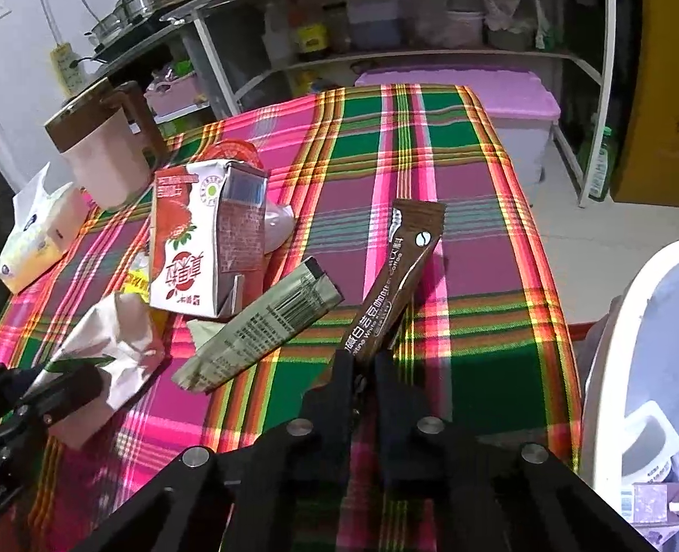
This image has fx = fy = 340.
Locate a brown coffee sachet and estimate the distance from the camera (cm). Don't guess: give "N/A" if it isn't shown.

396,282, 12 cm

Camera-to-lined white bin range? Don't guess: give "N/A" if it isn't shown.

The depth is 10 cm.

